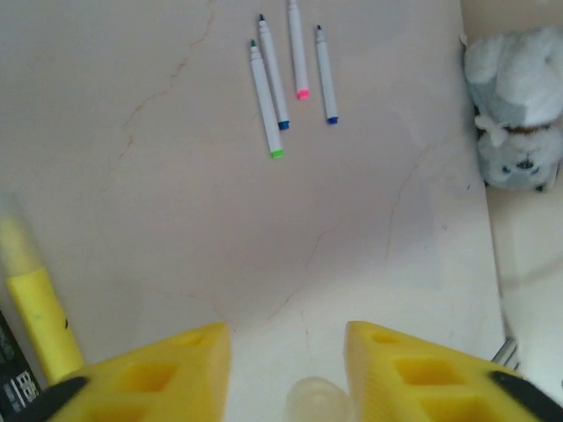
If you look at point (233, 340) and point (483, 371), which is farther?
point (233, 340)

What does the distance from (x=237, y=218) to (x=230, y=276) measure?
1.54 inches

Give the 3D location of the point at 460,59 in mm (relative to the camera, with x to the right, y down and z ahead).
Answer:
(275, -233, 527)

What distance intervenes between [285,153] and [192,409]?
225 millimetres

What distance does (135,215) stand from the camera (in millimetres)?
192

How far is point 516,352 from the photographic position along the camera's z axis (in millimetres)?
610

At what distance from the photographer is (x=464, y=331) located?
46.9cm

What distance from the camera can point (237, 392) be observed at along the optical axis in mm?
227

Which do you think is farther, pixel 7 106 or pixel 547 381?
pixel 547 381

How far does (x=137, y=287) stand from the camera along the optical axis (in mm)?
190

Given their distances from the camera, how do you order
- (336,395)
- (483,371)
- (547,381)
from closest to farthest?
(483,371)
(336,395)
(547,381)

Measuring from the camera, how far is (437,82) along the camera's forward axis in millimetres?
466

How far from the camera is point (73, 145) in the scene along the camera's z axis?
175 mm

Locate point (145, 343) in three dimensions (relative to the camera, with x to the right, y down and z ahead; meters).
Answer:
(-0.076, 0.074, 0.191)

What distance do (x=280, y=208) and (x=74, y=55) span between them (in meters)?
0.158

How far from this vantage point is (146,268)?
19.4 centimetres

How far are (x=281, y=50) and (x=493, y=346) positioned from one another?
0.549 metres

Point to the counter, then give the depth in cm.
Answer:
(159, 194), 20.2 cm
